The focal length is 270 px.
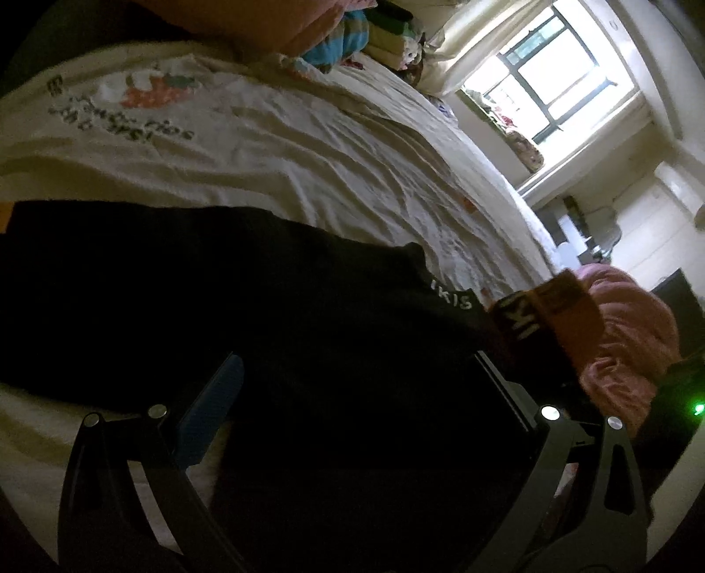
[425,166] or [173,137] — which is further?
[425,166]

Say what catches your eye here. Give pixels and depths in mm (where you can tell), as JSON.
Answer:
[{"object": "black garment", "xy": [273, 335], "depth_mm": 166}, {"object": "black-and-orange band", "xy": [544, 310]}, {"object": "bedsheet", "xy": [309, 145], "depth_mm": 309}]

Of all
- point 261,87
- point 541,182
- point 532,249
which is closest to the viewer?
point 261,87

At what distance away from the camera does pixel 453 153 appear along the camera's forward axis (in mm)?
843

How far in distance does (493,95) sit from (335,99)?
10.632ft

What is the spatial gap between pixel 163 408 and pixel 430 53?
2.651 meters

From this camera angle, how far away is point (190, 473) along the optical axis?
9.8 cm

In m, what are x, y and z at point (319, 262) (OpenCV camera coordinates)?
(-0.027, -0.016, 0.222)

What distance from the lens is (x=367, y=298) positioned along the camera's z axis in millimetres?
237

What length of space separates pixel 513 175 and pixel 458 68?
134.2 cm

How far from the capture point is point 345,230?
278 millimetres

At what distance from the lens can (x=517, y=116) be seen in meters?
2.484

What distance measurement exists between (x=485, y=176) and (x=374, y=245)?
3.285 feet

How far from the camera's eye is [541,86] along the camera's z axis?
2043 mm

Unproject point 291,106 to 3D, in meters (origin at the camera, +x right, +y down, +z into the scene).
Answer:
(-0.090, -0.259, 0.336)

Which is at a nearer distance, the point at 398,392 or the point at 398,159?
the point at 398,392

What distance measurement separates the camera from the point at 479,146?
234.2 cm

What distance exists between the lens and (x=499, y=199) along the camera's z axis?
927 mm
